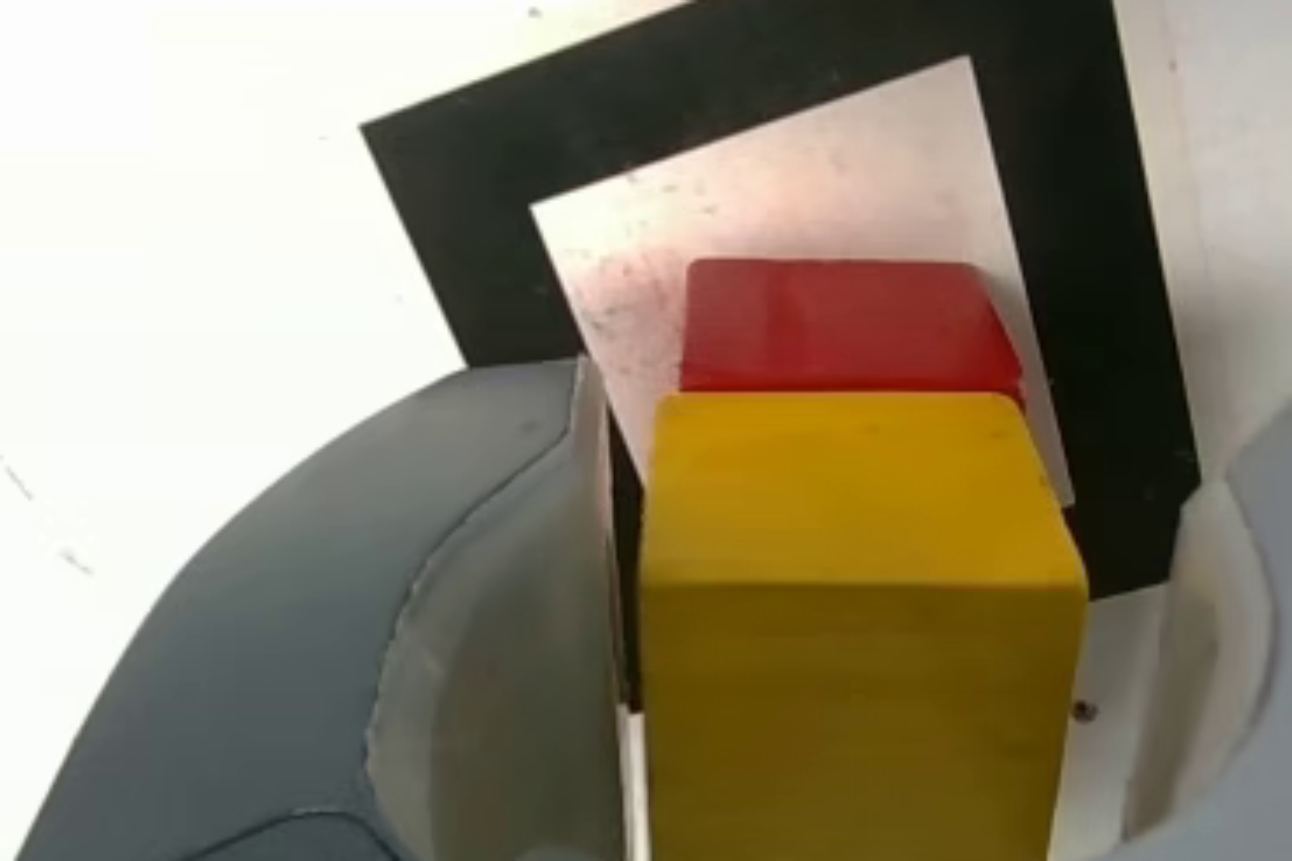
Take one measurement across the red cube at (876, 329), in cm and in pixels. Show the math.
True span ≈ 4.0 cm
Endpoints: (683, 318), (1008, 338)
Span in the image = √((1008 − 683)² + (338 − 318)²) = 326 px
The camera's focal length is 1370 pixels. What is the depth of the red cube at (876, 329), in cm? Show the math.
Distance from the camera = focal length × true span / span in the image = 1370 × 4.0 / 326 = 16.8 cm
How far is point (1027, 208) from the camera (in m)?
0.184
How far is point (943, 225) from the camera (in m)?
0.186
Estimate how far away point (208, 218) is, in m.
0.195
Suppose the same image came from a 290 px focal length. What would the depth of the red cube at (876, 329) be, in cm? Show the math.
Distance from the camera = focal length × true span / span in the image = 290 × 4.0 / 326 = 3.6 cm
